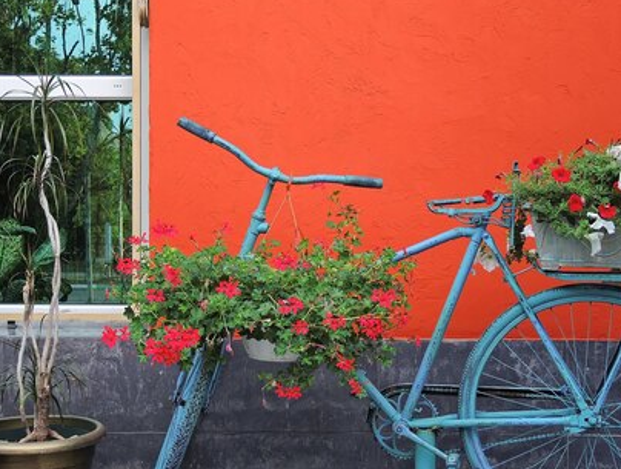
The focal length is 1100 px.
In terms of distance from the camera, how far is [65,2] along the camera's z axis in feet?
14.9

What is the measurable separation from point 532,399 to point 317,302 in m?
0.96

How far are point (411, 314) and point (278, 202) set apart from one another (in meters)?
0.67

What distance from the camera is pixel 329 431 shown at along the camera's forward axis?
14.1 ft

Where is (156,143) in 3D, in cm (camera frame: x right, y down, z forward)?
(-60, -35, 426)

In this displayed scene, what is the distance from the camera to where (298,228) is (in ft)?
13.9

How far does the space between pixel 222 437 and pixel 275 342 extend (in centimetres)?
106

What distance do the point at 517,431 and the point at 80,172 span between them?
2028 mm

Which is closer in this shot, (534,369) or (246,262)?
(246,262)

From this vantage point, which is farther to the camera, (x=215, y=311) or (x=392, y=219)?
(x=392, y=219)

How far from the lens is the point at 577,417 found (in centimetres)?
360

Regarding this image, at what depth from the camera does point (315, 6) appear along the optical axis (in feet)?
14.0

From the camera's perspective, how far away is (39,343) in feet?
14.1

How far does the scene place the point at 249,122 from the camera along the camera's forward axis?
4263 mm

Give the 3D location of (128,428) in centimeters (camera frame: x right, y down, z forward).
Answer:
(-71, 76, 428)

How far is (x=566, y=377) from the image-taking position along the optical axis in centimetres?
363

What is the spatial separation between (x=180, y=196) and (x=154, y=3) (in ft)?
2.49

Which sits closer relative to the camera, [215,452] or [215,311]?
[215,311]

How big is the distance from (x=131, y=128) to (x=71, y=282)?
0.68 meters

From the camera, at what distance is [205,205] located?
168 inches

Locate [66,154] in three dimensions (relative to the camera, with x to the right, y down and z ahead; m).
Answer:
(-1.00, -0.33, 4.48)
